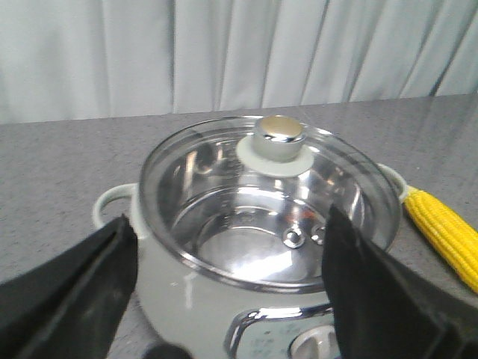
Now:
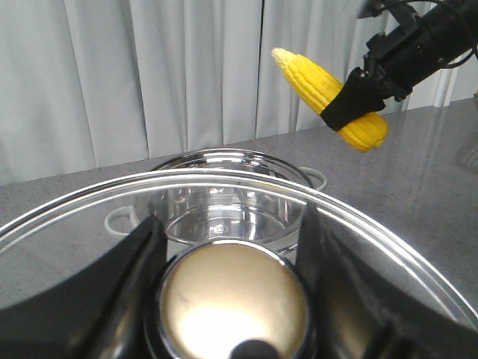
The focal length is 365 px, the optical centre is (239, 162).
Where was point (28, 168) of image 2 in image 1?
[31, 108]
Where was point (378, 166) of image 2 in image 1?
[450, 161]
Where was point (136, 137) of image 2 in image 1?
[161, 87]
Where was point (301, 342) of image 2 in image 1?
moved
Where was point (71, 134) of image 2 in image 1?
[84, 73]
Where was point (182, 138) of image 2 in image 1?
[215, 94]
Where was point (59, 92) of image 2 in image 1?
[72, 18]
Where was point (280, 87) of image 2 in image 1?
[341, 46]
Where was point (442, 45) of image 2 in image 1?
moved
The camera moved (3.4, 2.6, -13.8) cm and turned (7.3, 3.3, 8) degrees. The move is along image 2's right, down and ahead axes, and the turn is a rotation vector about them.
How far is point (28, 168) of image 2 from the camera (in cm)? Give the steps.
In image 1: (31, 108)
Lens distortion: small
Corrected for the turn = (31, 108) rotated by (-7.3, -3.3, -8) degrees = (1, 185)
Shift in x = 1 - 28 = -27 px
Pixels from centre = 1 - 239 = -238 px
Depth = (focal length * move right - pixels from centre * move ahead) / shift = (365 * 3.4 - (-238) * (-13.8)) / (-27) = (1241 - 3284.4) / (-27) = -2043.4 / (-27) = 75.7 cm
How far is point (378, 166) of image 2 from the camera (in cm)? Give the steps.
In image 1: (450, 161)
Lens distortion: small
Corrected for the turn = (450, 161) rotated by (-7.3, -3.3, -8) degrees = (424, 180)
Shift in x = 424 - 378 = 46 px
Pixels from centre = 424 - 239 = 185 px
Depth = (focal length * move right - pixels from centre * move ahead) / shift = (365 * 3.4 - 185 * (-13.8)) / 46 = (1241 - (-2553)) / 46 = 3794 / 46 = 82.5 cm
